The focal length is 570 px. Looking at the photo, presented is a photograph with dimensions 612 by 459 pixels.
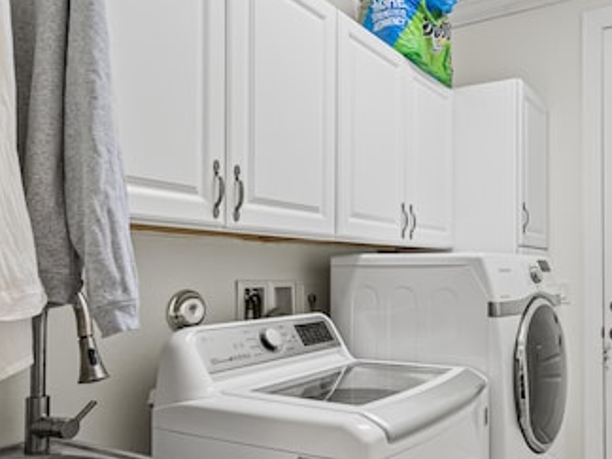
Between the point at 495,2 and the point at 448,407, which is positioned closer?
the point at 448,407

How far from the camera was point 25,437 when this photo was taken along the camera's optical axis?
1382 millimetres

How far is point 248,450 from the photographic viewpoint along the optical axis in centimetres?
134

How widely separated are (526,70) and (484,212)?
91 cm

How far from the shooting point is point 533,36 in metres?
2.82

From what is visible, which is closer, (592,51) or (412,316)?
(412,316)

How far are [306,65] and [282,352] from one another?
873 mm

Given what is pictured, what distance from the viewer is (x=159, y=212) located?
1379 mm

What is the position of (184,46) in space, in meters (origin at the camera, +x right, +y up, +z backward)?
(-0.27, 0.43, -1.45)

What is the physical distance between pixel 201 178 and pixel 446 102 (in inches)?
56.2

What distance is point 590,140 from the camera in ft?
8.41

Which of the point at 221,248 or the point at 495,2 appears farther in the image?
the point at 495,2

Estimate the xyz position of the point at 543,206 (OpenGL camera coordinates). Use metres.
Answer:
(1.17, 0.12, -2.64)

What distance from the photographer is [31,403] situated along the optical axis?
53.1 inches

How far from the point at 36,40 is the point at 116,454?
822 millimetres

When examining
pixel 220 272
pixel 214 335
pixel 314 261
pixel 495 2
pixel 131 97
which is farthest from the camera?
pixel 495 2

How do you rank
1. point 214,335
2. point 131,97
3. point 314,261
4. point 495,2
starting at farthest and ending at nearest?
point 495,2, point 314,261, point 214,335, point 131,97

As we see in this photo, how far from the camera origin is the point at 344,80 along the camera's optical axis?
6.24ft

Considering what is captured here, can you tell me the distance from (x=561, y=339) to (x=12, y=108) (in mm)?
1940

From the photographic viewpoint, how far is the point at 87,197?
3.54 feet

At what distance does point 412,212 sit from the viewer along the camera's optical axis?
2233mm

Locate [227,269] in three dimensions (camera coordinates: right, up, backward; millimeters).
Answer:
(-240, -133, -1942)

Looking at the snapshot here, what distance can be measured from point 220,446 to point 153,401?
0.87 feet
